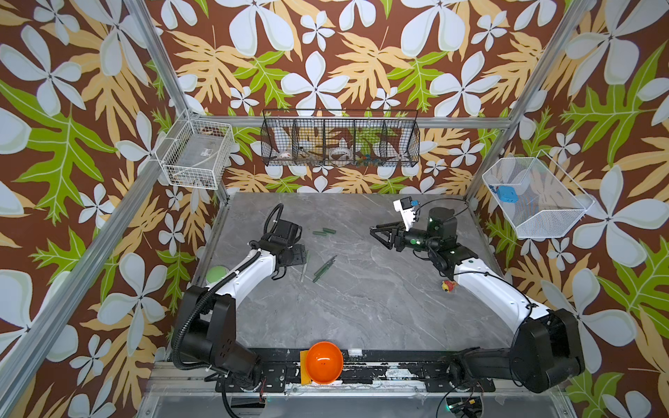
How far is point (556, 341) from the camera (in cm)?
45.9
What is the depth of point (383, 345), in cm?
81.8
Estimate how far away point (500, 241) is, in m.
1.034
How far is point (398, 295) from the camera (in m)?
0.926
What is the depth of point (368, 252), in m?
1.039
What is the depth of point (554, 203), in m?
0.770
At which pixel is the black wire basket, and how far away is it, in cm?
(343, 138), 100.9 cm
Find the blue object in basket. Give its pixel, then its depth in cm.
(507, 194), 86.5 cm
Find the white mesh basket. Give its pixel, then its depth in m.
(548, 203), 0.796 m
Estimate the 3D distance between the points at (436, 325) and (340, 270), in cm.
38.0
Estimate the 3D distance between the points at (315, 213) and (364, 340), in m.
0.576
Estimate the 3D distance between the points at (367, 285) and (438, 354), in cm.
31.1
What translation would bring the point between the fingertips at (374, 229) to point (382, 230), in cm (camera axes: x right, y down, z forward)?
1.5, 0.1, -5.3
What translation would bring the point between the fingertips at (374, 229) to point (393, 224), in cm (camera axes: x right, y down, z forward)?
5.7, -1.7, -0.3
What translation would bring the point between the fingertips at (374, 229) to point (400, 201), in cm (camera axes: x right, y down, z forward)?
6.2, -7.9, -6.9
